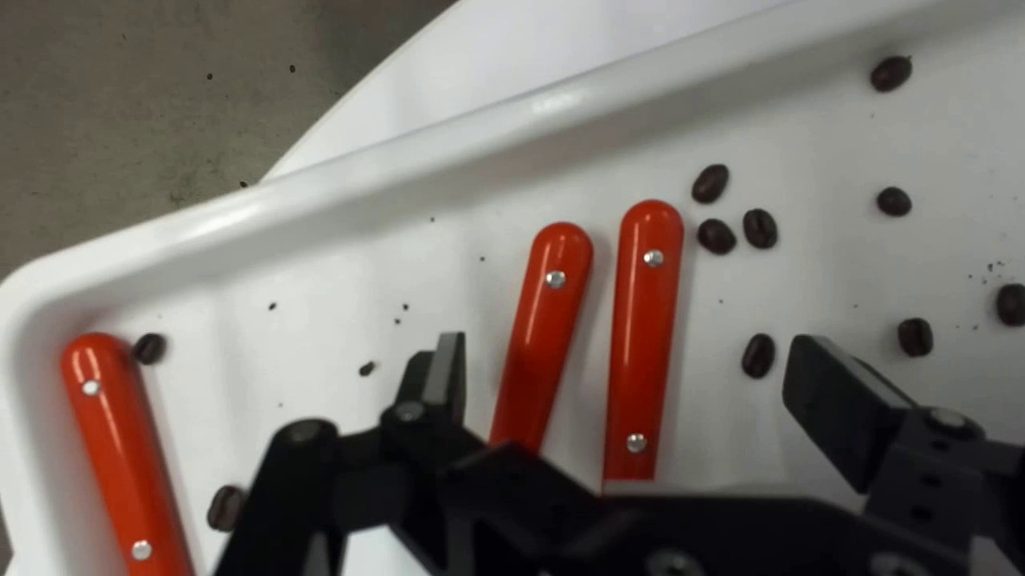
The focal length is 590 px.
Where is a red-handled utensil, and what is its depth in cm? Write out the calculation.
Location: (556, 274)
Edges: (513, 329), (570, 342)
Size in the image = √((570 - 513)² + (342 - 329)²) = 58 px
Actual size ≈ 1.6 cm
Distance = focal length × actual size / size in the image = 590 × 1.6 / 58 = 16.3 cm
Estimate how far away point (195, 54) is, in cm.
94.7
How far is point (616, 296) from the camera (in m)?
0.16
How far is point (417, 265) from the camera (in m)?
0.17
